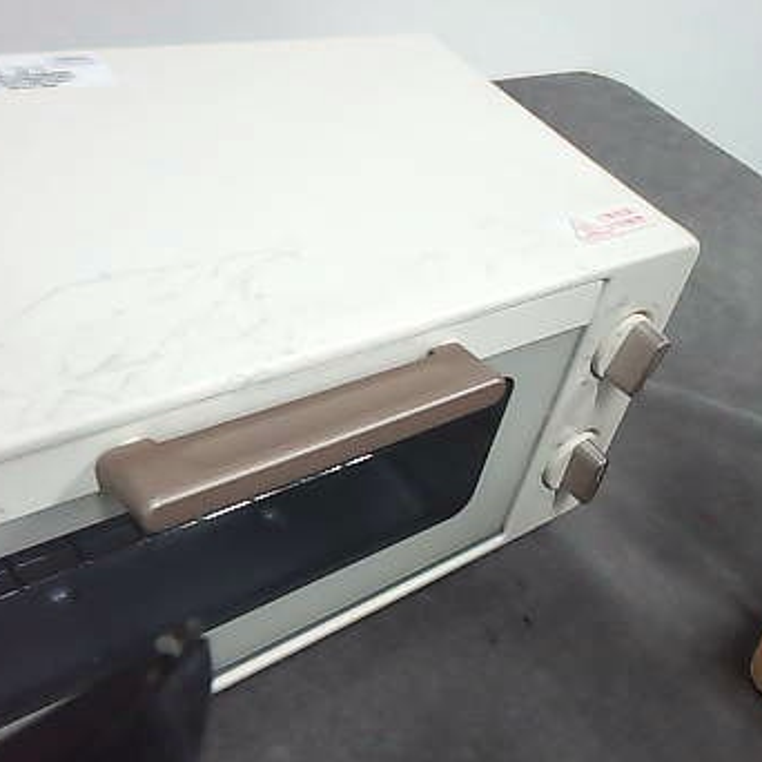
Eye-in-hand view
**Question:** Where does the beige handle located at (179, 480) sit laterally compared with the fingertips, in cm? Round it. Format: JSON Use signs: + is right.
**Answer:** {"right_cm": -10}

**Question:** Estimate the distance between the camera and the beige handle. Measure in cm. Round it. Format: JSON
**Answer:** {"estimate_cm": 28}

